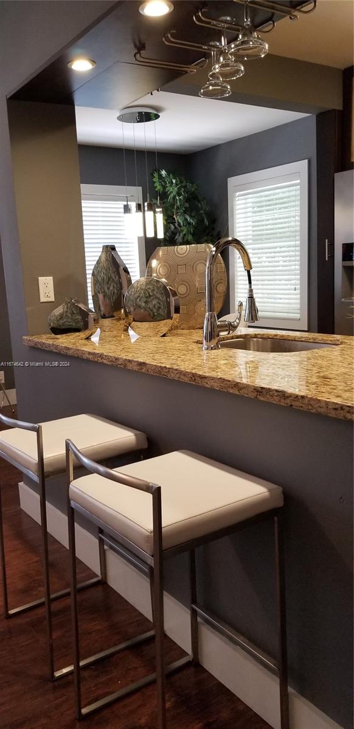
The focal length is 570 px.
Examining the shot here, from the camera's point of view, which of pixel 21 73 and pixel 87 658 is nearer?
pixel 87 658

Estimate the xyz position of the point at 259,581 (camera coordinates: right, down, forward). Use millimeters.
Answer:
(217, 572, 1511)

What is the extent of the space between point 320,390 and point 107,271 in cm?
148

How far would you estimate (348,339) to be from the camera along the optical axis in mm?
2174

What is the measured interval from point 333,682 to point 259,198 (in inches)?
202

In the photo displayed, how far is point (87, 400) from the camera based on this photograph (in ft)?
7.82

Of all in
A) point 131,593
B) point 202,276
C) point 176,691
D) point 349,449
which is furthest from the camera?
point 202,276

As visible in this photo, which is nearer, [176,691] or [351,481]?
[351,481]

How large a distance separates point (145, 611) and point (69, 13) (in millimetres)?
2192

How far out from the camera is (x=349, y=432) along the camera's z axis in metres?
1.19

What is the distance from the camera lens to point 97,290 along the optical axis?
99.0 inches

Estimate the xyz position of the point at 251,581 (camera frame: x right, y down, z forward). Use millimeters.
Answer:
(200, 581, 1539)

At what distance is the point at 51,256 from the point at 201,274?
0.83 metres

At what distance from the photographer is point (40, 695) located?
1.67 meters

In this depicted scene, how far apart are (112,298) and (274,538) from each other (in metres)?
1.38

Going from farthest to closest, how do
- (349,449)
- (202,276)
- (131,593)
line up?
(202,276) > (131,593) > (349,449)

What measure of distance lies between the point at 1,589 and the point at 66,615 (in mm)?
351

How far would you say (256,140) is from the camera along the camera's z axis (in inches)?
226

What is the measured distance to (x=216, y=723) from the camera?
152cm

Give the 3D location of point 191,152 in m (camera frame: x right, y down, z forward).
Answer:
(0.16, -2.42, 6.55)

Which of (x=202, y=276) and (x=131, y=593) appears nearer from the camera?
(x=131, y=593)

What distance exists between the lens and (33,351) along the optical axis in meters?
2.83

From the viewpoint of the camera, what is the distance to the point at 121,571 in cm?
215
